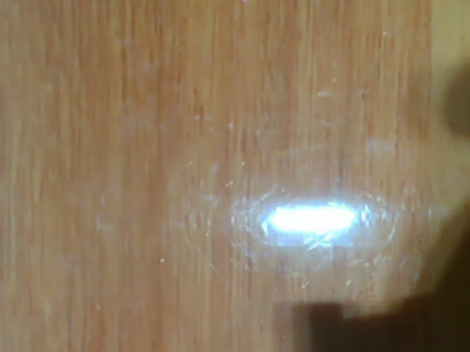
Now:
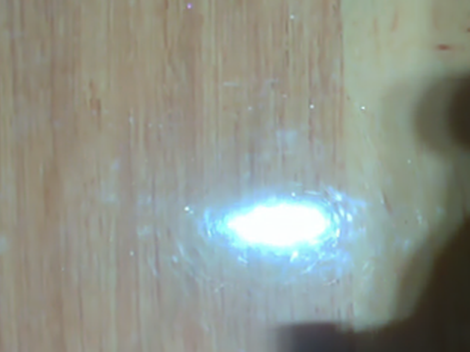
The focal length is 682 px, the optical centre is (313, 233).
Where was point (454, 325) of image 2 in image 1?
out of view
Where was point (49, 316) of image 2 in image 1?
[147, 304]
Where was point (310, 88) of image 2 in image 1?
[399, 100]
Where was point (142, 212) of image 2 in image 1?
[237, 211]
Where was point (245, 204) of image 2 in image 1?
[333, 207]
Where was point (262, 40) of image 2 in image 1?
[356, 54]
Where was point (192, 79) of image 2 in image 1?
[289, 89]
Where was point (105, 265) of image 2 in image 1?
[200, 258]
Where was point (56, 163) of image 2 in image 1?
[160, 163]
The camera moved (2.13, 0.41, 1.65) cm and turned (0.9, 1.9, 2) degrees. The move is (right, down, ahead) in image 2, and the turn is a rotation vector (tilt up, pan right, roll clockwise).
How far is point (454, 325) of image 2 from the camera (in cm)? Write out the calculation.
Match in image 1: out of view, so can't triangulate
Estimated depth ~ 22.6 cm
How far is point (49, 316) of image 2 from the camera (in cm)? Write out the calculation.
Match in image 1: (147, 304)
Lens distortion: small
With the camera's turn undone = (147, 304) rotated by (-0.9, -1.9, -2) degrees = (125, 322)
Shift in x = 125 - 49 = 76 px
Pixels from centre = 125 - 313 = -188 px
Depth = (focal length * move right - pixels from centre * move ahead) / shift = (682 * 2.13 - (-188) * 1.65) / 76 = (1452.66 - (-310.2)) / 76 = 1762.86 / 76 = 23.2 cm
